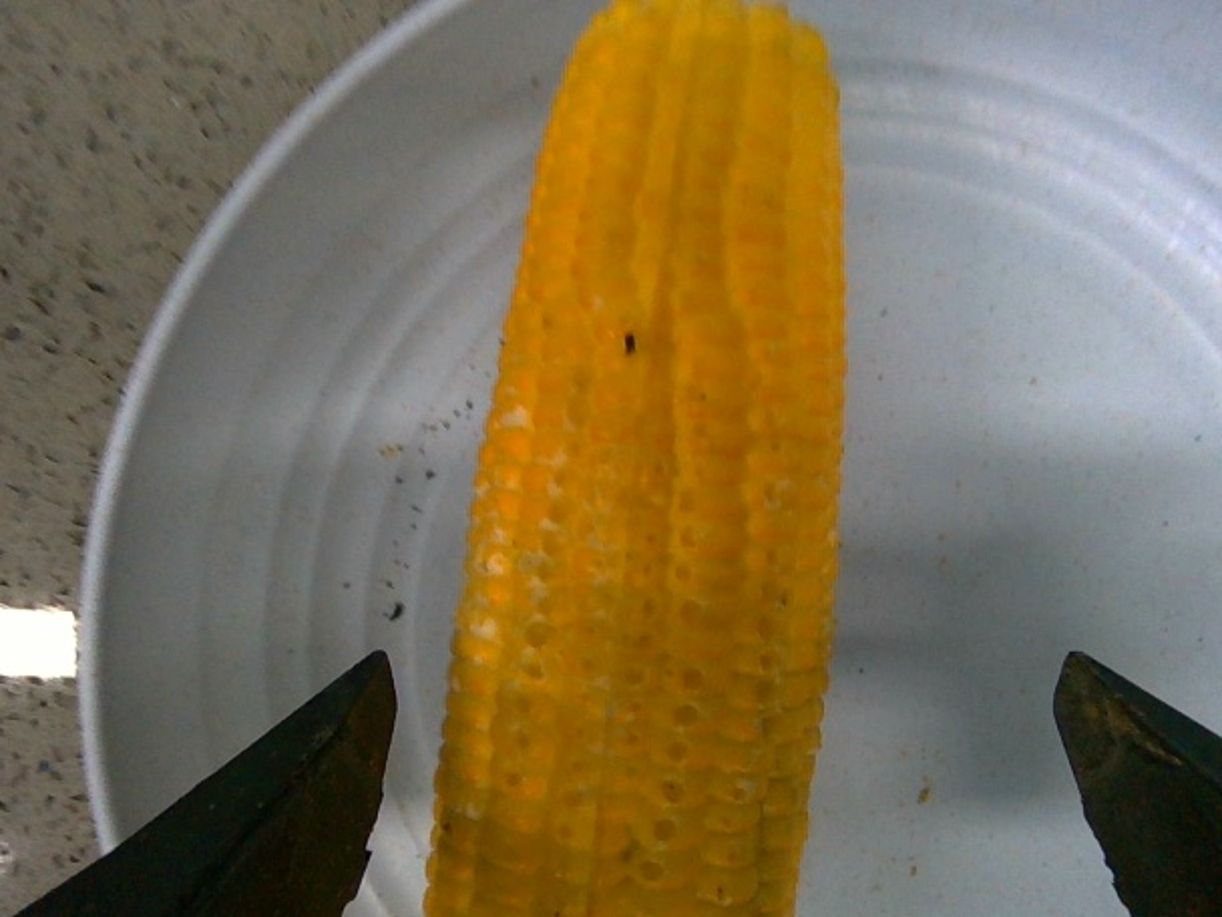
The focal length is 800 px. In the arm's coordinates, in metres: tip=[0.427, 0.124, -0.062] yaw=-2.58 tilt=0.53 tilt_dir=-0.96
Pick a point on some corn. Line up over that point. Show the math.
Corn: pixel (640, 648)
Where the gripper would land: (706, 671)
Offset right in the picture ≈ -0.008 m
Offset up in the picture ≈ 0.005 m
Picture right, in the arm's axes = (cos(yaw), sin(yaw)) = (cos(-2.58), sin(-2.58)) = (-0.846, -0.533)
Picture up, in the arm's axes = (-sin(yaw), cos(yaw)) = (0.533, -0.846)
Move = offset right * picture right + offset up * picture up = -0.008 * (-0.846, -0.533) + 0.005 * (0.533, -0.846) = (0.009, 0.000) m
Target = tip + move = (0.427, 0.124) + (0.009, 0.000) = (0.436, 0.124) m
Distance to move = sqrt(0.009^2 + 0.000^2) = 0.009 m
Already lined up (within 0.02 m)? 0.009 < 0.02, so yes
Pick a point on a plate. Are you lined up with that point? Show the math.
Plate: pixel (1066, 477)
Where the gripper would land: (706, 671)
Offset right in the picture ≈ 0.060 m
Offset up in the picture ≈ 0.025 m
Picture right, in the arm's axes = (cos(yaw), sin(yaw)) = (cos(-2.58), sin(-2.58)) = (-0.846, -0.533)
Picture up, in the arm's axes = (-sin(yaw), cos(yaw)) = (0.533, -0.846)
Move = offset right * picture right + offset up * picture up = 0.060 * (-0.846, -0.533) + 0.025 * (0.533, -0.846) = (-0.037, -0.053) m
Target = tip + move = (0.427, 0.124) + (-0.037, -0.053) = (0.390, 0.071) m
Distance to move = sqrt((-0.037)^2 + (-0.053)^2) = 0.065 m
Lined up (within 0.02 m)? 0.065 >= 0.02, so no
